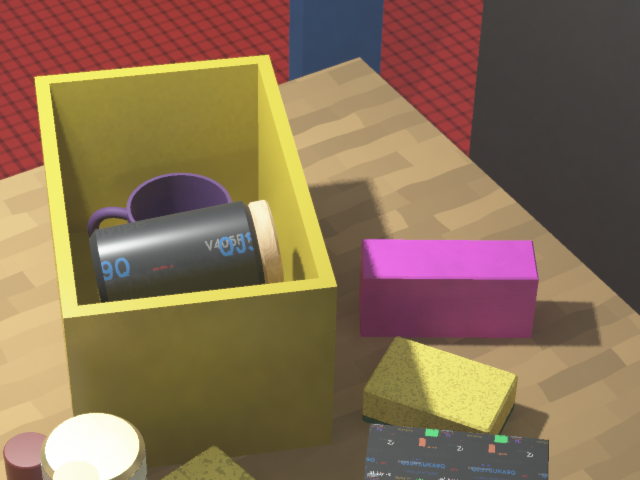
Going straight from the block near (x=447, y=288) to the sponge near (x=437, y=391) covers 0.10 metres.
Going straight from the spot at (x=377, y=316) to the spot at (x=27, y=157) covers 1.73 metres.
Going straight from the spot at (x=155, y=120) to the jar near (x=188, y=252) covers 0.22 metres.
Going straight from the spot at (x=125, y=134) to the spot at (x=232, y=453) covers 0.31 metres.
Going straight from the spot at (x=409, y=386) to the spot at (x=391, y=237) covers 0.23 metres.
